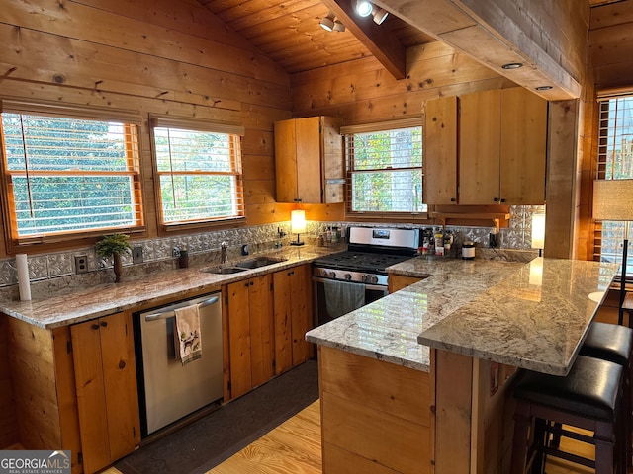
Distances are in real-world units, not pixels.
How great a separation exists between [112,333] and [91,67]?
185 cm

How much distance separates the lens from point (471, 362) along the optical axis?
57.0 inches

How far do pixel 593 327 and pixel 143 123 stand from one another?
129 inches

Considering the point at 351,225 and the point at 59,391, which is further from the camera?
the point at 351,225

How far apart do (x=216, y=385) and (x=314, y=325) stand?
1.14 metres

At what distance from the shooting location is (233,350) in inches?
128

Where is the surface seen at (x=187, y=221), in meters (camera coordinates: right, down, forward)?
(-1.10, -0.13, 3.68)

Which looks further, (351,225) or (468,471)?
(351,225)

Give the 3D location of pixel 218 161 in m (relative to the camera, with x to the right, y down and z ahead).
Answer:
(-0.91, -0.70, 3.96)

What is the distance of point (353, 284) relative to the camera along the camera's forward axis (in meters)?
3.62

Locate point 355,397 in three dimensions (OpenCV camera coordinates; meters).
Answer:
(0.17, 0.68, 1.82)

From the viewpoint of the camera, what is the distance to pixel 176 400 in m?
2.88

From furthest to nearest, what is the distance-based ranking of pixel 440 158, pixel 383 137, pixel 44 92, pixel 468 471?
pixel 383 137 > pixel 440 158 > pixel 44 92 > pixel 468 471

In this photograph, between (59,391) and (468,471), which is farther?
(59,391)

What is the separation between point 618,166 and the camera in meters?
3.07

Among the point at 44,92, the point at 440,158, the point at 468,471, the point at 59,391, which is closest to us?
the point at 468,471

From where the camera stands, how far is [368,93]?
13.5ft

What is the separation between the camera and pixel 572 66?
2641mm

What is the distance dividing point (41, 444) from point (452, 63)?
399cm

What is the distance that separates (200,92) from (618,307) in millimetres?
3665

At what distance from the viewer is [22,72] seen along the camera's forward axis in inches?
105

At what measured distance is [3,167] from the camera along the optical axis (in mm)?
2615

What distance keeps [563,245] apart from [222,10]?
130 inches
